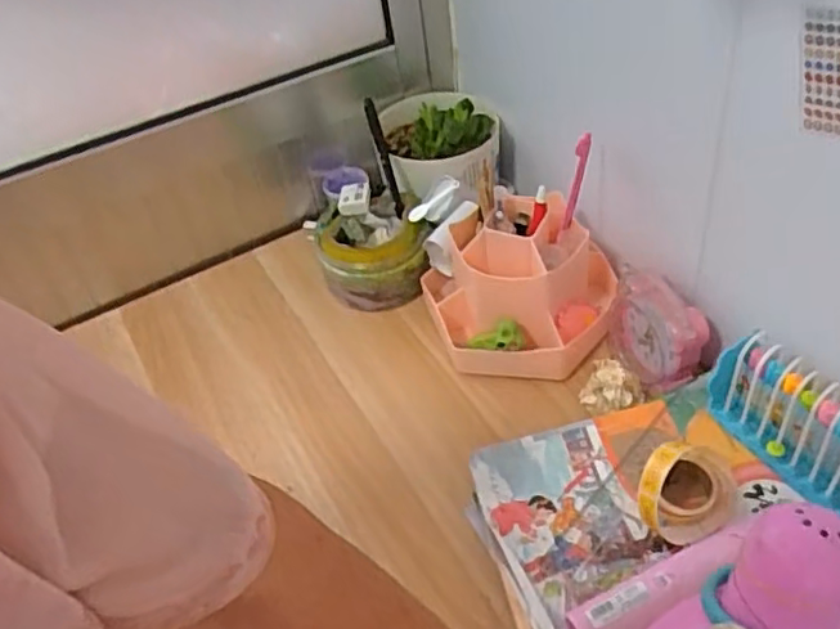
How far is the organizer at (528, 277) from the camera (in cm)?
74.7
